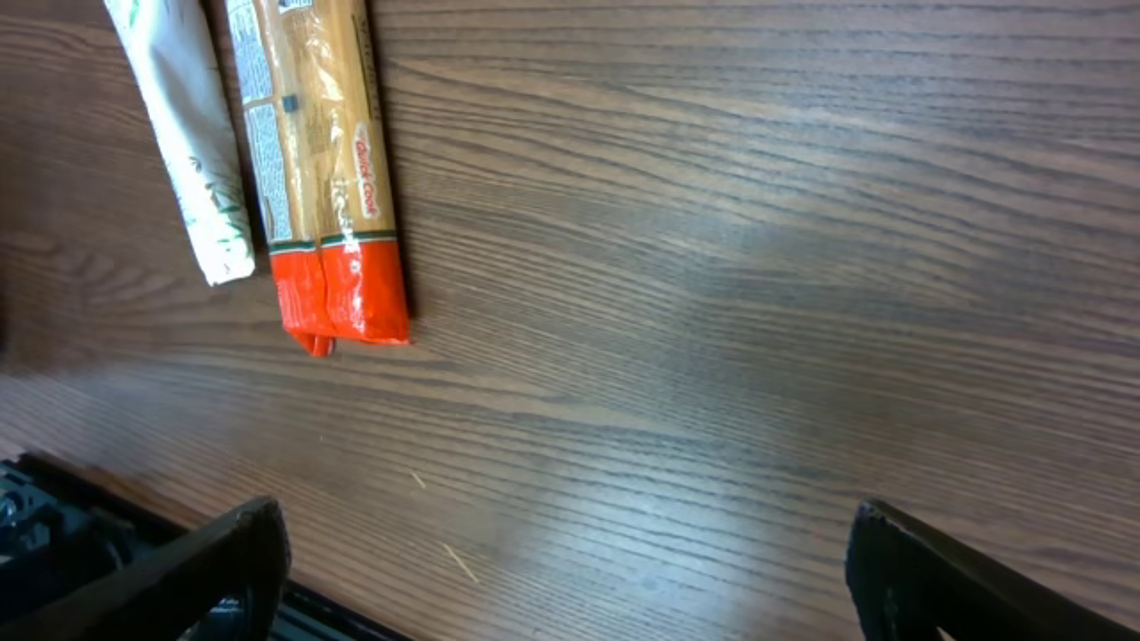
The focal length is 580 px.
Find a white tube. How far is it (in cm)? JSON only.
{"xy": [164, 32], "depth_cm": 32.6}
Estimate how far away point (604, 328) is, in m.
0.306
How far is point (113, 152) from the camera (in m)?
0.413
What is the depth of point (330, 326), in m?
0.323
